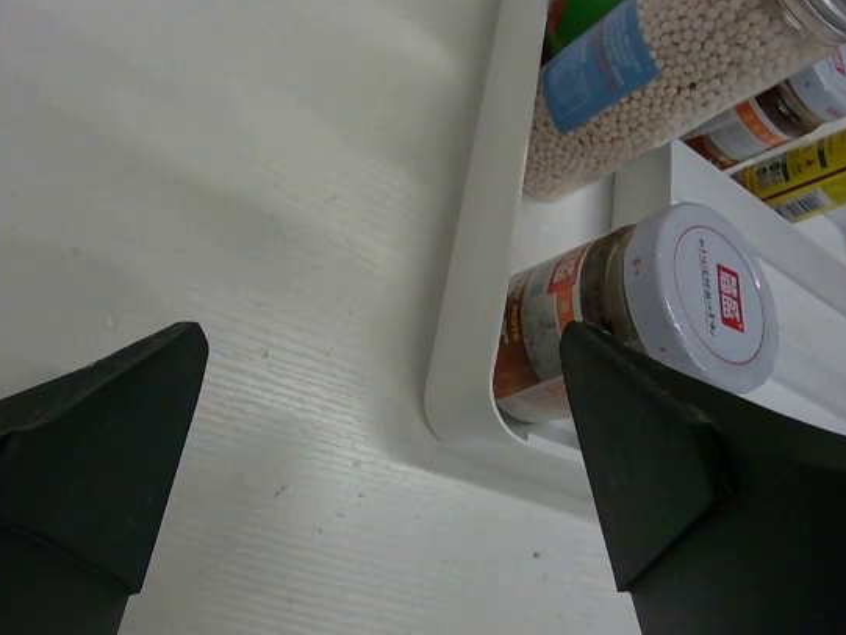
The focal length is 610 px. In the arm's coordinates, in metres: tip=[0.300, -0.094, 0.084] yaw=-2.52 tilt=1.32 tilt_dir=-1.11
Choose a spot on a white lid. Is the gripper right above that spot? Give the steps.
White lid: at (701, 299)
Where the gripper would land: (272, 388)
Gap right in the image ~ 0.095 m
Gap up in the image ~ 0.019 m
Image right, in the arm's axes = (cos(yaw), sin(yaw)) = (cos(-2.52), sin(-2.52)) = (-0.813, -0.582)
Image up, in the arm's axes = (-sin(yaw), cos(yaw)) = (0.582, -0.813)
Move = gap right * image right + gap up * image up = 0.095 * (-0.813, -0.582) + 0.019 * (0.582, -0.813) = (-0.066, -0.071) m
Goal = tip + move = (0.300, -0.094) + (-0.066, -0.071) = (0.234, -0.165) m
Distance to move = sqrt((-0.066)**2 + (-0.071)**2) = 0.097 m
Lined up (within 0.02 m)? 0.097 >= 0.02, so no
